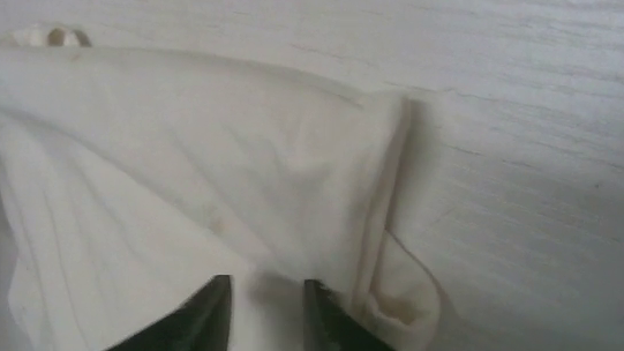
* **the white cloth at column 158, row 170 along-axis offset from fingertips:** 6.0 cm
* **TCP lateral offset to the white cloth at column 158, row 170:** 4.7 cm left
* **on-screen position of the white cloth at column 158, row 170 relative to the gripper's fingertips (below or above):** above
